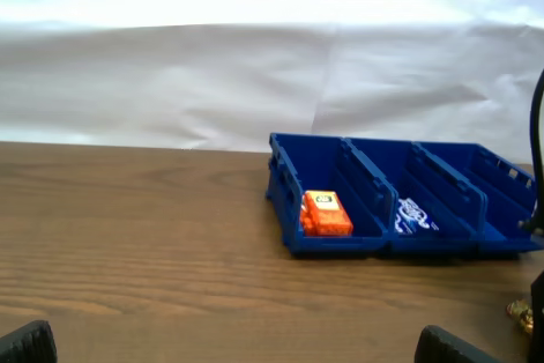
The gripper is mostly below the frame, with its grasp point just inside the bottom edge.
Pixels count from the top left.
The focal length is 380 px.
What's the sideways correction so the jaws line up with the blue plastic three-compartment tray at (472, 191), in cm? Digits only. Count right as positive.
23.9
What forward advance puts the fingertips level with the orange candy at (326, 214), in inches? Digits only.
11.1
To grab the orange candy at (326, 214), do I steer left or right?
right
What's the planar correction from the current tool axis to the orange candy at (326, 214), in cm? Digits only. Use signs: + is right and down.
(8.5, 10.6)
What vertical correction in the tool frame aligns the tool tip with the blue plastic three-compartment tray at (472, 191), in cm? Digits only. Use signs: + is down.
8.4
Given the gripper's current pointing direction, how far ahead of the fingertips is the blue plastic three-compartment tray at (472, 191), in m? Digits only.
0.304
